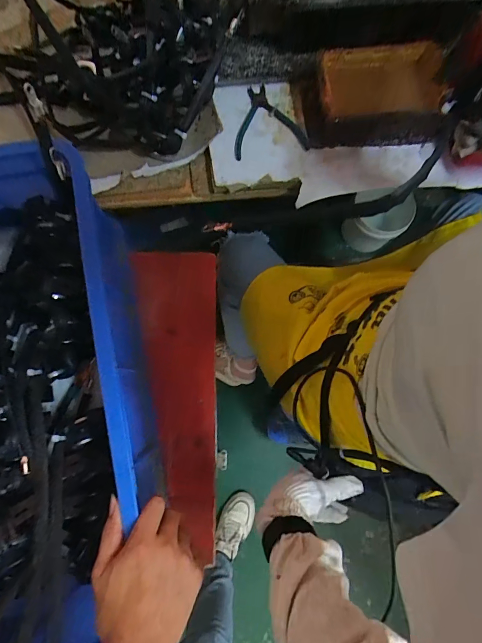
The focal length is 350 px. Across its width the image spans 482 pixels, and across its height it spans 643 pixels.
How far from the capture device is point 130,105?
0.55m

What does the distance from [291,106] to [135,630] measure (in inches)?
30.07

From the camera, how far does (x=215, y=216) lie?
2.180 feet

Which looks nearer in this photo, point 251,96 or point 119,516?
point 119,516

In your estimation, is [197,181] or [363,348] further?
[197,181]

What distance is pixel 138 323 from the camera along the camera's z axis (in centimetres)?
58.4

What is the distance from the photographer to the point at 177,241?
0.70 m

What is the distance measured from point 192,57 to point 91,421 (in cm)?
57.9

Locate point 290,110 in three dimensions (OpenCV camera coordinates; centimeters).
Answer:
(8.9, -38.0, 63.1)

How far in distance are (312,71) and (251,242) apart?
0.32 meters

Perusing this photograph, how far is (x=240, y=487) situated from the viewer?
123.1 cm

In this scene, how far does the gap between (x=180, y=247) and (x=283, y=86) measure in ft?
1.16

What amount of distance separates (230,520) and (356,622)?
0.99m

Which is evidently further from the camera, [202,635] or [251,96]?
[202,635]

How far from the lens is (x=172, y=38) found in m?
0.54

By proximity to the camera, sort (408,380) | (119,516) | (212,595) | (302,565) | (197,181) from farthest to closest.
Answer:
(212,595) > (197,181) > (119,516) > (302,565) > (408,380)

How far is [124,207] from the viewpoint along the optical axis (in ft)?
2.02

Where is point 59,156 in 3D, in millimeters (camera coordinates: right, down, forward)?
(-232, -212, 447)

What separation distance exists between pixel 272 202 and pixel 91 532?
0.61 meters

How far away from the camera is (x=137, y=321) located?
1.918 feet

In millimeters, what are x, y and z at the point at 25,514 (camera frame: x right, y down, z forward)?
(-269, 240, 436)

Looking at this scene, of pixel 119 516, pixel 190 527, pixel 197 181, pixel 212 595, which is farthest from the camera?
pixel 212 595

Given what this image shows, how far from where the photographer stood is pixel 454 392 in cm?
21.1
